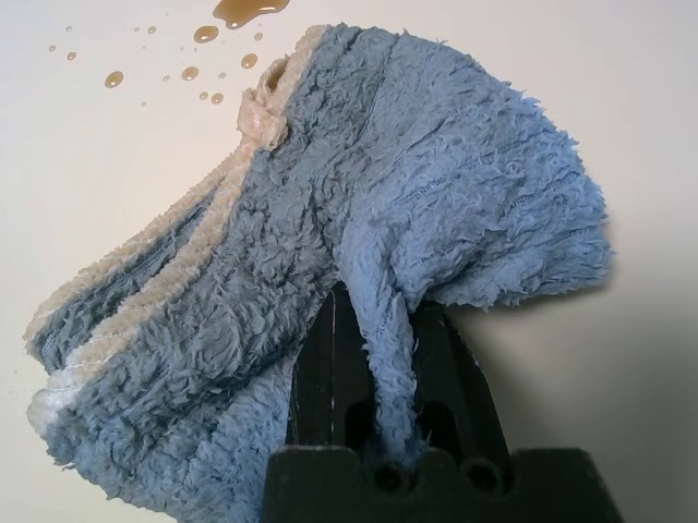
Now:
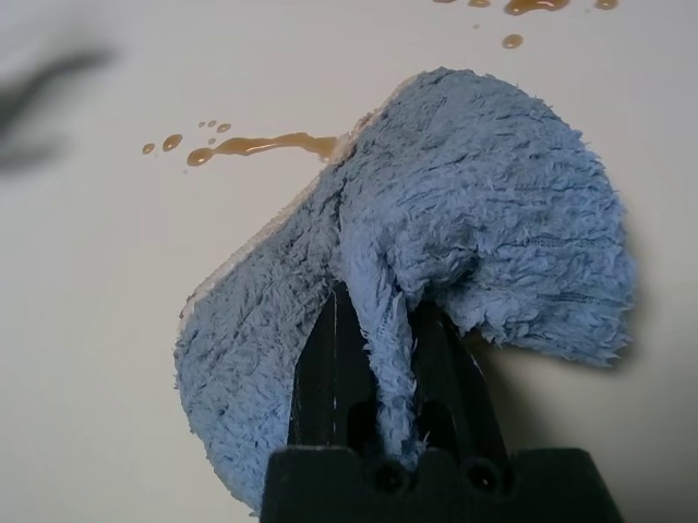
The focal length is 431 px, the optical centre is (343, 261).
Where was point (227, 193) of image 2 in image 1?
out of view
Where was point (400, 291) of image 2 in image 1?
moved
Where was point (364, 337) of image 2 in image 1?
on the gripper
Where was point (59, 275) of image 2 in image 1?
out of view
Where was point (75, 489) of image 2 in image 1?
out of view
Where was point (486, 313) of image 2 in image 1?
moved
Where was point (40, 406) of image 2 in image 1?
out of view
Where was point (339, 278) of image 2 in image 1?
moved
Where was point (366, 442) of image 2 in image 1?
on the gripper
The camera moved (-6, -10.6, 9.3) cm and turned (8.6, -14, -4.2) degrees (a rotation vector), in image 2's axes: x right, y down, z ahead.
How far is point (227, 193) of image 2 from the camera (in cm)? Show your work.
In image 1: out of view, so can't triangulate
Depth ~ 18.2 cm
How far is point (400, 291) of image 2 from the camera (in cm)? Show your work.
In image 1: it moved, so can't triangulate
Depth ~ 9.6 cm
